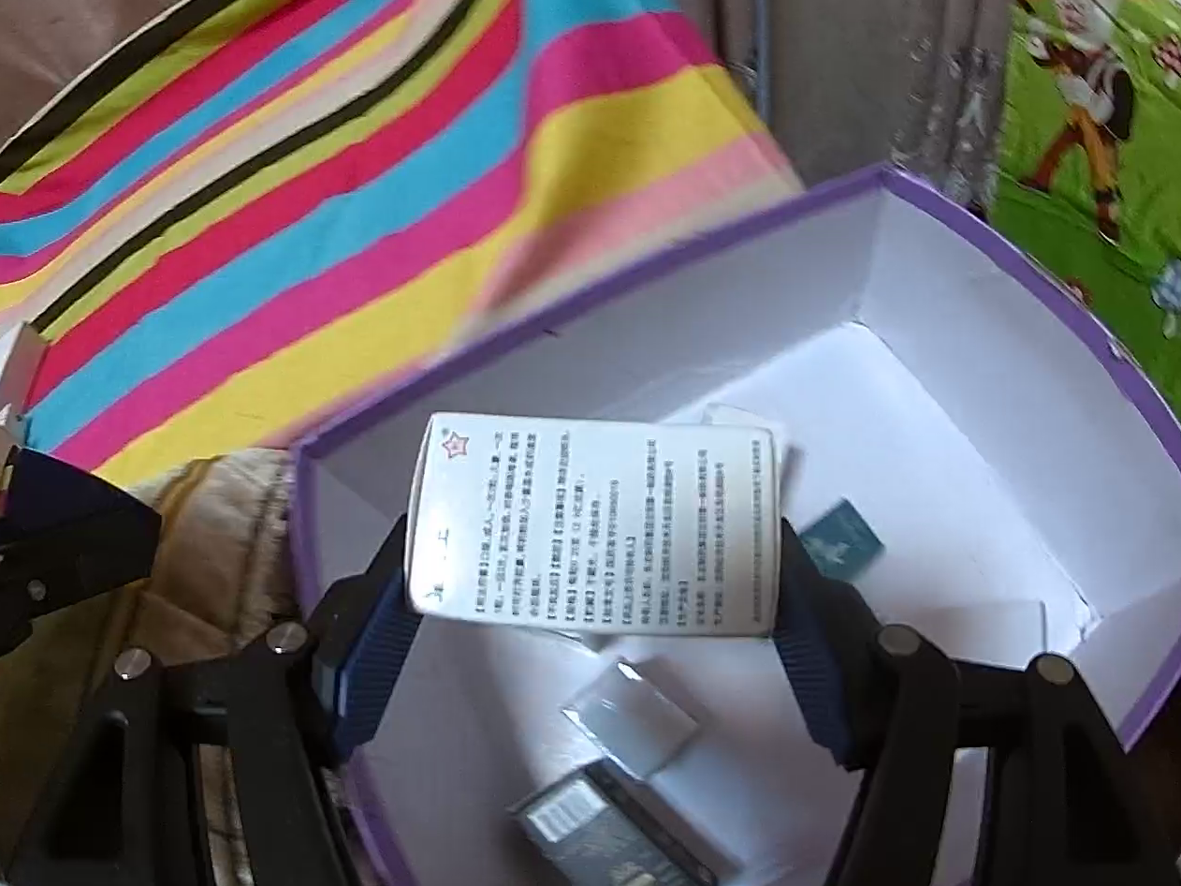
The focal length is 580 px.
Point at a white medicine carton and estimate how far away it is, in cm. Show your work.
Location: (584, 525)
Opposite edges: (588, 632), (598, 420)
Apparent span = sqrt((598 - 588)^2 + (632 - 420)^2) = 212 px
Actual span: about 3.8 cm
Depth = focal length * actual span / apparent span = 580 * 3.8 / 212 = 10.4 cm
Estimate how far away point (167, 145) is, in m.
0.481
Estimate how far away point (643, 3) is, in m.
0.256
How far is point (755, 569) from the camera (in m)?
0.093
